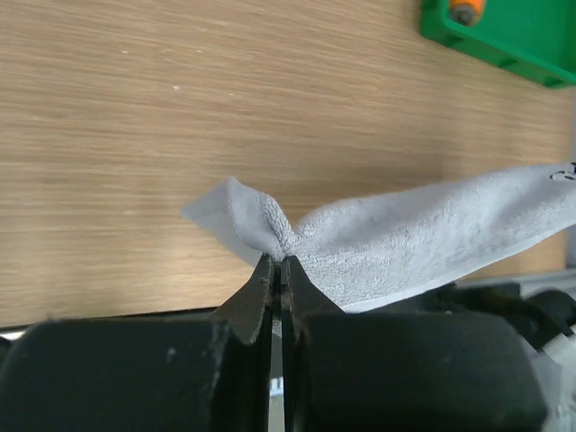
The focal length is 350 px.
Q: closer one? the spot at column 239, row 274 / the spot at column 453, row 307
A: I'd say the spot at column 239, row 274.
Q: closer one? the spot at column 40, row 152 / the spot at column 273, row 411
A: I'd say the spot at column 40, row 152.
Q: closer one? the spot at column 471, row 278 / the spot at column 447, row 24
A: I'd say the spot at column 447, row 24.
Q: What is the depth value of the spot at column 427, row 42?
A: I'd estimate 0.544 m.
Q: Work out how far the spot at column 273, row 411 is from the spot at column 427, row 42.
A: 0.591 m or so.
